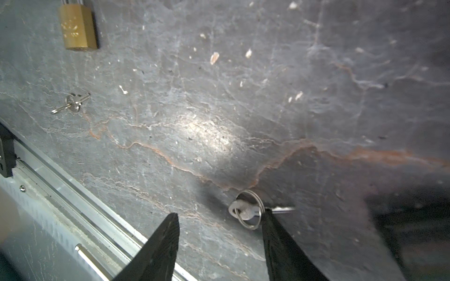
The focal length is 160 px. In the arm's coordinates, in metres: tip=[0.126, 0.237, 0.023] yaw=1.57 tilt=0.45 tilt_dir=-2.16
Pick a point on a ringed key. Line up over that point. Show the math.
Ringed key: pixel (245, 210)
Going straight down, the gripper lands at: (227, 209)
Error right in the picture ≈ 0.013 m
Error up in the picture ≈ 0.003 m
Picture right, in the arm's axes = (cos(yaw), sin(yaw)) = (cos(1.57), sin(1.57)) = (0.001, 1.000)
Picture up, in the arm's axes = (-sin(yaw), cos(yaw)) = (-1.000, 0.001)
Move = error right × picture right + error up × picture up = 0.013 × (0.001, 1.000) + 0.003 × (-1.000, 0.001) = (-0.003, 0.013) m
New position = tip + move = (0.126, 0.237) + (-0.003, 0.013) = (0.123, 0.250) m
Length of the move = √((-0.003)² + 0.013²) = 0.013 m
Lined up to begin with (within 0.02 m)? 0.013 < 0.02, so yes
